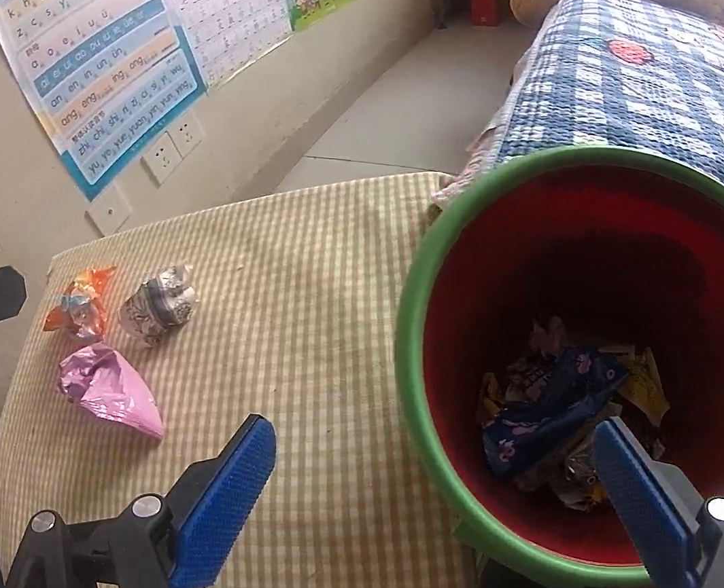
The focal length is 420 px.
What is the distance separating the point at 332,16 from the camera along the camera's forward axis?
121.3 centimetres

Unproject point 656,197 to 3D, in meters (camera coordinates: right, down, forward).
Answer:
(0.186, -0.065, 0.215)

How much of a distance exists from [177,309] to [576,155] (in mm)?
336

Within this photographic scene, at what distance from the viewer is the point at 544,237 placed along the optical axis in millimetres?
271

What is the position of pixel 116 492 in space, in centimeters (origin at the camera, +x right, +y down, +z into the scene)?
(-21.7, 16.2, 28.2)

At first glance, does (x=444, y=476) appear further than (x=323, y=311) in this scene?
No

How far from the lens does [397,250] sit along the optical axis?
0.361 meters

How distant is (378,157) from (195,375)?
1.036m

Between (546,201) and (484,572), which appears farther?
(546,201)

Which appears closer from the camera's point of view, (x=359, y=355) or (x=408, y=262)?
(x=359, y=355)

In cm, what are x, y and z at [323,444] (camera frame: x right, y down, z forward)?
(-2.9, 10.3, 27.5)

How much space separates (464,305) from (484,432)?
0.096m

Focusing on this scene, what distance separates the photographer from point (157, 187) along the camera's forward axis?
87.0 centimetres

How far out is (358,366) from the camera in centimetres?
30.3

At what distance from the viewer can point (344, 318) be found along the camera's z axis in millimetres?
330

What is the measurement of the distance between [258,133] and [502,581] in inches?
46.81

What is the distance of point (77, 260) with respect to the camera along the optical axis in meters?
0.494

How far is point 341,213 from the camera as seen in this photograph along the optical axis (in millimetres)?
409

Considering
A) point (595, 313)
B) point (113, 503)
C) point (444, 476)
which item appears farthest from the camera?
point (595, 313)

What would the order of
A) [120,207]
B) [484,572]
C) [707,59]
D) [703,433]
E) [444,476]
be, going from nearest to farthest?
[444,476]
[484,572]
[703,433]
[707,59]
[120,207]

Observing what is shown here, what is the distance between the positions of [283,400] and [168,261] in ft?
0.773

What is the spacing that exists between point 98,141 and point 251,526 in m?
0.796

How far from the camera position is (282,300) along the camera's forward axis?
0.359m
